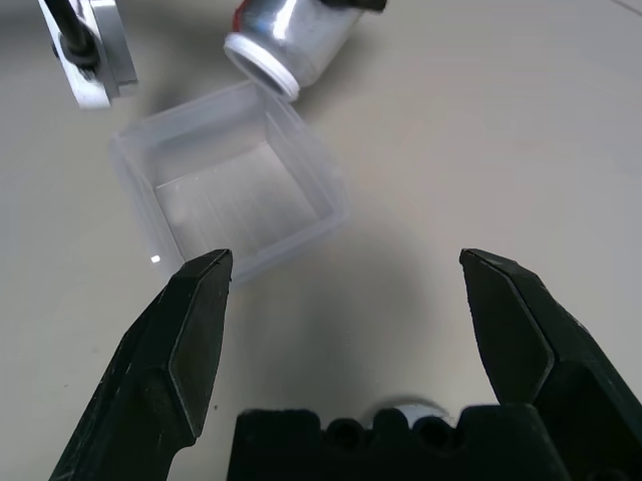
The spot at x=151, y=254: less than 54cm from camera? yes
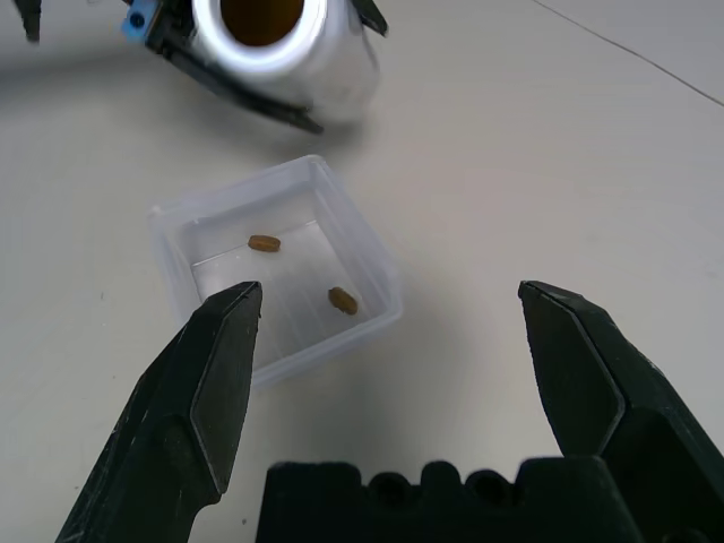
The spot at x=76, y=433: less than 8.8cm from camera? no
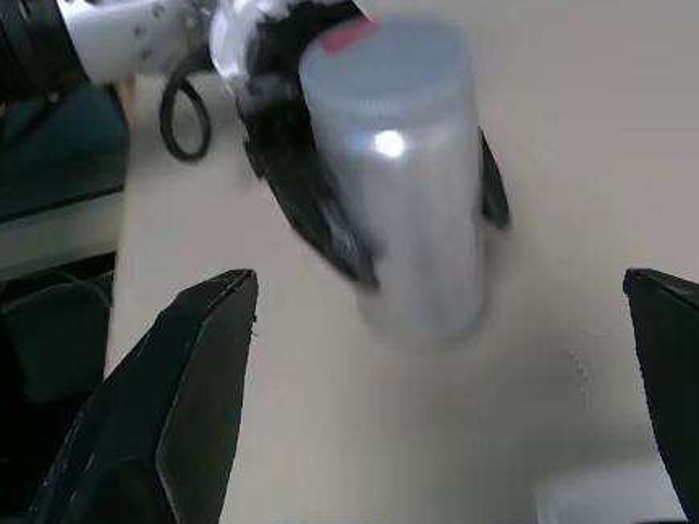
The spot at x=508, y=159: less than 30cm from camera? no
